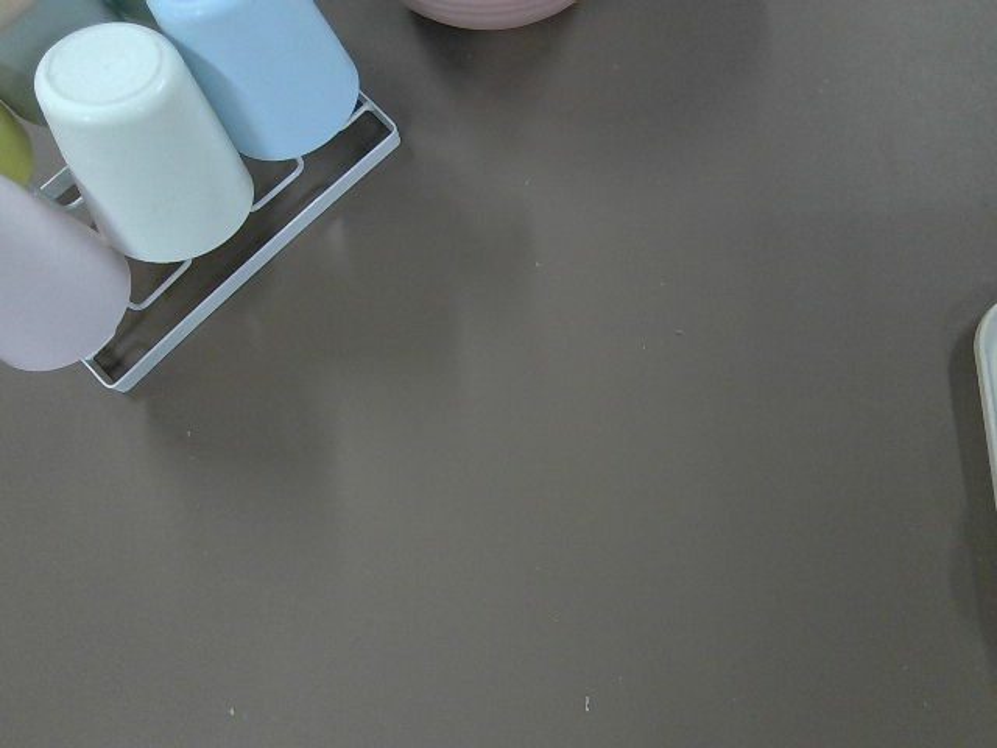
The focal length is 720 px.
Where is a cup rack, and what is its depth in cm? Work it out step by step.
Pixel: (181, 295)
Edges: (84, 366), (372, 103)
Size in pixels = sqrt((372 - 84)^2 + (366 - 103)^2) = 390 px
Real size ≈ 23.1 cm
Distance from the camera = focal length * real size / size in pixels = 720 * 23.1 / 390 = 42.6 cm
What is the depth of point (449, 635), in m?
0.388
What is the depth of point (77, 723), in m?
0.387
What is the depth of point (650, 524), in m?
0.394
